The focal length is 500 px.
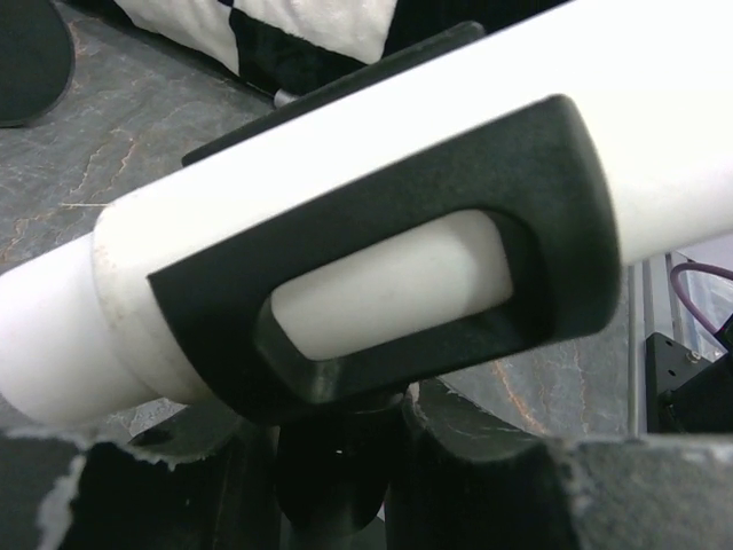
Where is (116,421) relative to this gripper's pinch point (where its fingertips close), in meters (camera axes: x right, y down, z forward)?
(-0.113, 0.053, 0.087)

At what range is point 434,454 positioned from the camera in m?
0.062

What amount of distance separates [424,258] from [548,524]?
26 mm

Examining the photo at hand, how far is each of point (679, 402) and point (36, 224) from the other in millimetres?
455

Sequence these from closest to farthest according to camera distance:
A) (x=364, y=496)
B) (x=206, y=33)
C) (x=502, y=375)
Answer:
(x=364, y=496), (x=502, y=375), (x=206, y=33)

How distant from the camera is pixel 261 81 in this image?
50.6 centimetres

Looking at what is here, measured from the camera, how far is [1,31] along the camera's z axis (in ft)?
1.059

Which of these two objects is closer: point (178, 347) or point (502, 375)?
point (178, 347)

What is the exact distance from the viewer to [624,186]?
0.050m

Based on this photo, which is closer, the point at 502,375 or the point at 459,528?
the point at 459,528

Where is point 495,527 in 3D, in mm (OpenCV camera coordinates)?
(12, 24, 48)

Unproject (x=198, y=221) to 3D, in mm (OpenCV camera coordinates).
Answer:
(-18, -6, 51)

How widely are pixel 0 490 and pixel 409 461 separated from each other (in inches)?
2.34

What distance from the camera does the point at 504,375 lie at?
355 millimetres

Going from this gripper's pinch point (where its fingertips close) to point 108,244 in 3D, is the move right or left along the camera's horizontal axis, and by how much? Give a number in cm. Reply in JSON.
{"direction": "left", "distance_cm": 1.9}

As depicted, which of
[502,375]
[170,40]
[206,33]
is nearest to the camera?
[502,375]

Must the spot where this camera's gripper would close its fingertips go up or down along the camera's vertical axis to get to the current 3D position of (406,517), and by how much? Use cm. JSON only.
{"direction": "down", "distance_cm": 2.2}

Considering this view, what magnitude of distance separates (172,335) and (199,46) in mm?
531

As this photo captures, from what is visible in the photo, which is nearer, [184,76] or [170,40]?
[184,76]

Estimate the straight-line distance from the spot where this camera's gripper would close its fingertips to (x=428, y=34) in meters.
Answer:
0.341

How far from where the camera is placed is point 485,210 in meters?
0.049

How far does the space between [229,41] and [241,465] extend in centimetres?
48.9

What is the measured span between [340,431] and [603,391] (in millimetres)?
350

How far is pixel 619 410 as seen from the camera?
37.1 cm

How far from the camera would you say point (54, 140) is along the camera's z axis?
1.195 feet

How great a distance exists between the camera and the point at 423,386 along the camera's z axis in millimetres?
97

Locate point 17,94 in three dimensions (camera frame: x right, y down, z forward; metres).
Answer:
(-0.255, -0.132, 0.346)
